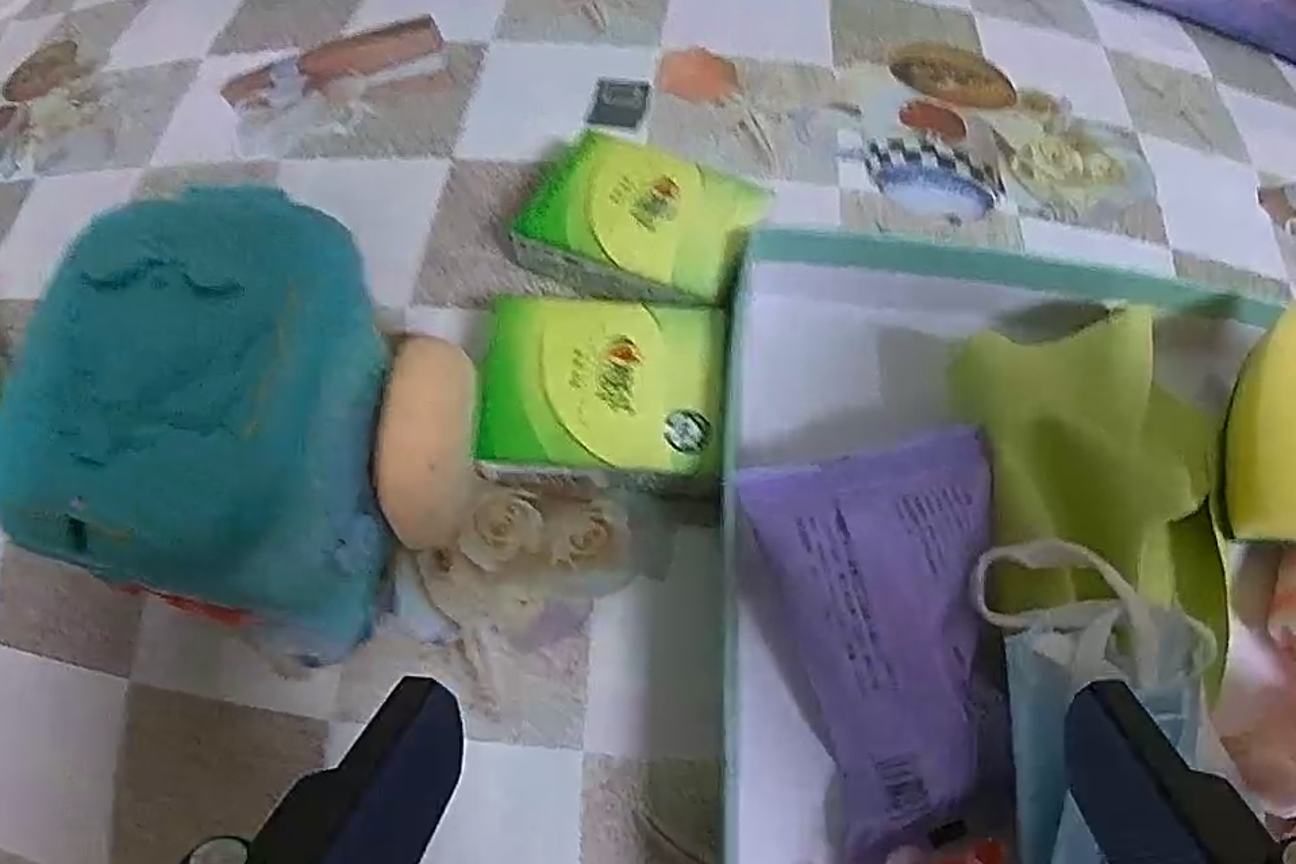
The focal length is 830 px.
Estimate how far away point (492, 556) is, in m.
0.210
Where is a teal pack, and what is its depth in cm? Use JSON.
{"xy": [179, 434], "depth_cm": 12.2}
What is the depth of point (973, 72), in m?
0.310
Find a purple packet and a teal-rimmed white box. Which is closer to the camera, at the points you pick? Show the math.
Purple packet: at (869, 545), depth ~ 19.0 cm
Teal-rimmed white box: at (846, 331), depth ~ 24.3 cm
Depths: 19.0 < 24.3
Answer: purple packet
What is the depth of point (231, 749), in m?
0.178
